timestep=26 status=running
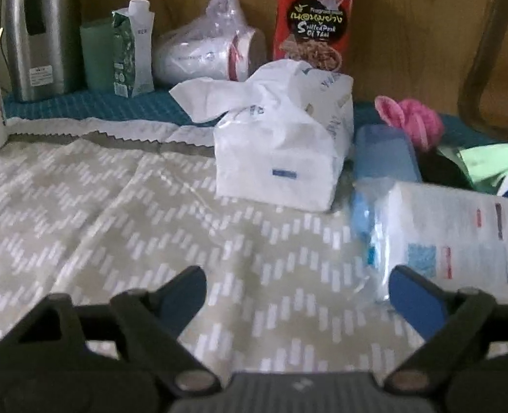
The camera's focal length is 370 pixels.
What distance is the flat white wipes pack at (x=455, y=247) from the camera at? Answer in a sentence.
The depth of the flat white wipes pack at (x=455, y=247) is 16.0 cm.
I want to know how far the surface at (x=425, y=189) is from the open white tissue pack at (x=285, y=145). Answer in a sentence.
Between the surface at (x=425, y=189) and the open white tissue pack at (x=285, y=145), the distance is 9.4 cm.
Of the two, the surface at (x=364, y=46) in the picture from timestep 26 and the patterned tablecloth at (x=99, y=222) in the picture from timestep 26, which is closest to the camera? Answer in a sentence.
Of the surface at (x=364, y=46) in the picture from timestep 26 and the patterned tablecloth at (x=99, y=222) in the picture from timestep 26, the lower depth value goes to the patterned tablecloth at (x=99, y=222) in the picture from timestep 26.
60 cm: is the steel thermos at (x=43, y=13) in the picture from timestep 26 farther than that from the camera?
no
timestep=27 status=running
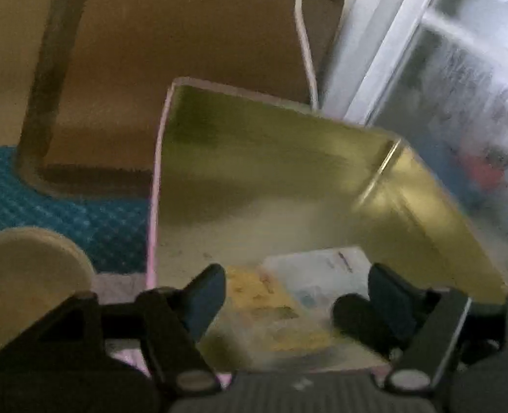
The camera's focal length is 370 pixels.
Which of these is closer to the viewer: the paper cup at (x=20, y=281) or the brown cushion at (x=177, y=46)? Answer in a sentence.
Between the paper cup at (x=20, y=281) and the brown cushion at (x=177, y=46), the one that comes first in depth is the paper cup.
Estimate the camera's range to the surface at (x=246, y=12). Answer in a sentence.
From where the picture was taken, the surface at (x=246, y=12) is about 36.0 cm away.
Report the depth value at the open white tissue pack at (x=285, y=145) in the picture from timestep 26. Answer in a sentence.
Looking through the camera, the open white tissue pack at (x=285, y=145) in the picture from timestep 26 is about 22.8 cm away.
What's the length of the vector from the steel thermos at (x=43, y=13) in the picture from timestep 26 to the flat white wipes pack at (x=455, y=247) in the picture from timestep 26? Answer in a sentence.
A straight line from the steel thermos at (x=43, y=13) in the picture from timestep 26 to the flat white wipes pack at (x=455, y=247) in the picture from timestep 26 would be 53.8 cm long.
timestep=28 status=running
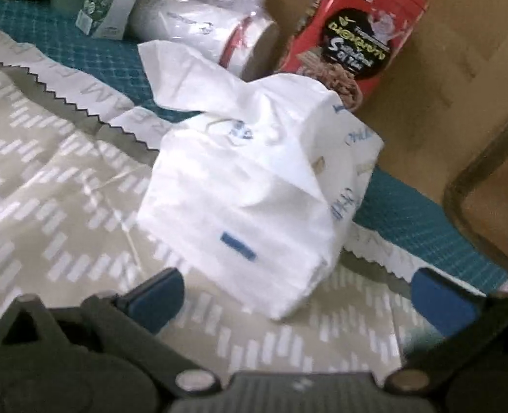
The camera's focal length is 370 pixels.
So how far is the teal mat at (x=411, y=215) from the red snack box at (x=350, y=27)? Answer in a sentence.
The teal mat at (x=411, y=215) and the red snack box at (x=350, y=27) sit about 19.7 cm from each other.
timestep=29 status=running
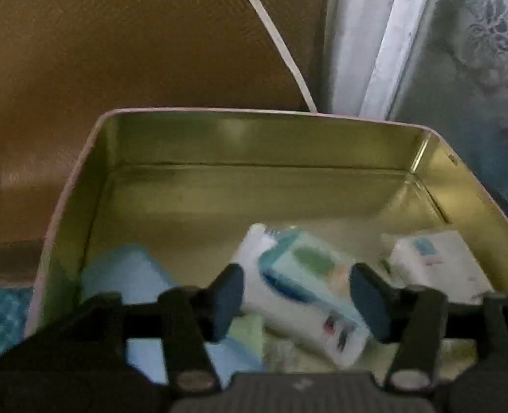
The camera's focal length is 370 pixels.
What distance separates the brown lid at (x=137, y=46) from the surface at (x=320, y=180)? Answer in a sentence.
As the crow flies, the brown lid at (x=137, y=46) to the surface at (x=320, y=180) is 19.7 cm.
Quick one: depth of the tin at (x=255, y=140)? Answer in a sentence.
The range from the camera to the tin at (x=255, y=140) is 29.5 cm.
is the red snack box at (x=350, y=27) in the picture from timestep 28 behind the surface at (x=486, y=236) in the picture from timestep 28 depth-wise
no
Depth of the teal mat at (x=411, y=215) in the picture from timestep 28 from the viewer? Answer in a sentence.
Judging by eye, the teal mat at (x=411, y=215) in the picture from timestep 28 is 34.7 cm from the camera.
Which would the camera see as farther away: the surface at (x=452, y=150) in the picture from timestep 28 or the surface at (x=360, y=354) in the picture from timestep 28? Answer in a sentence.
Of the two, the surface at (x=452, y=150) in the picture from timestep 28 and the surface at (x=360, y=354) in the picture from timestep 28, the farther is the surface at (x=452, y=150) in the picture from timestep 28.
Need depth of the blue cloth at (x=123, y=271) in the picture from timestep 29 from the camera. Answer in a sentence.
The camera is separated from the blue cloth at (x=123, y=271) in the picture from timestep 29 by 19.3 cm.
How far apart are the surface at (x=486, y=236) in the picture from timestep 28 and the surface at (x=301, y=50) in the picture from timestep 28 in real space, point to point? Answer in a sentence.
Between the surface at (x=486, y=236) in the picture from timestep 28 and the surface at (x=301, y=50) in the picture from timestep 28, the distance is 39.1 cm.
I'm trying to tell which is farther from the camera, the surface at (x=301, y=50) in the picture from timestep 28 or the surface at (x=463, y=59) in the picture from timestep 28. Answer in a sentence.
Looking at the surface at (x=301, y=50) in the picture from timestep 28 and the surface at (x=463, y=59) in the picture from timestep 28, the one further back is the surface at (x=463, y=59) in the picture from timestep 28.
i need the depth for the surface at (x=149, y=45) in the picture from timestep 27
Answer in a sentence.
The depth of the surface at (x=149, y=45) in the picture from timestep 27 is 34.1 cm.
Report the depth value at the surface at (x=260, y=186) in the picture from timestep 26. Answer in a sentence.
The range from the camera to the surface at (x=260, y=186) in the picture from timestep 26 is 25.0 cm.
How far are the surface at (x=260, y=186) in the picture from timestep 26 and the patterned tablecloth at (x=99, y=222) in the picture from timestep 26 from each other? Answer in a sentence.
The Euclidean distance from the surface at (x=260, y=186) in the picture from timestep 26 to the patterned tablecloth at (x=99, y=222) in the picture from timestep 26 measures 11.4 cm.
